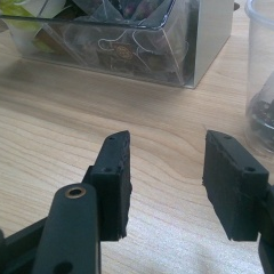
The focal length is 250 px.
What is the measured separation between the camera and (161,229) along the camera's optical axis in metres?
0.149

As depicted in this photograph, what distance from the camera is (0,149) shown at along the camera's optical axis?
0.736 feet

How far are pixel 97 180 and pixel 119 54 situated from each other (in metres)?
0.179

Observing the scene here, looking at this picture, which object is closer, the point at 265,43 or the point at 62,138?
the point at 265,43

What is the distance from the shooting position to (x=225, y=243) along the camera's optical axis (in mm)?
136

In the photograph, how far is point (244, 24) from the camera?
0.320 metres

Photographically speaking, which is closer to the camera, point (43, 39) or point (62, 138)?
point (62, 138)

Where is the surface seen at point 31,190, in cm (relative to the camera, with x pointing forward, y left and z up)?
(18.6, 7.8, -3.9)

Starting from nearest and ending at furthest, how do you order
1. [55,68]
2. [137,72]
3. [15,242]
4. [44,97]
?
[15,242]
[137,72]
[44,97]
[55,68]

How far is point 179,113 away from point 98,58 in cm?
10.5

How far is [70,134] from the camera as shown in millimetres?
223

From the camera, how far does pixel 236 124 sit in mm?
197

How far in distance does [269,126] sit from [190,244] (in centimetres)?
9.0

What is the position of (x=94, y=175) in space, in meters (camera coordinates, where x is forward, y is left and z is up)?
(0.074, 0.013, -0.011)

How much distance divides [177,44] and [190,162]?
9.5 cm

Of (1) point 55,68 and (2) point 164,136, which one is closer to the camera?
(2) point 164,136

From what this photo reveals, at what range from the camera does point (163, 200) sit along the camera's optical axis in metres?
0.162

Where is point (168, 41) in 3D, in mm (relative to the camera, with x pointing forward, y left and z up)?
(184, -24, 71)

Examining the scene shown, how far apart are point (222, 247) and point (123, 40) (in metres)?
0.167

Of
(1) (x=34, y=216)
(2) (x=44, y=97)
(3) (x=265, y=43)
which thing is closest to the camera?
(3) (x=265, y=43)

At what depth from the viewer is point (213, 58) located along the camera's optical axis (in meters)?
0.268

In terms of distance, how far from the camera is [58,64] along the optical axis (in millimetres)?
321

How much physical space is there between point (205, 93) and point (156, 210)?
12.7 cm
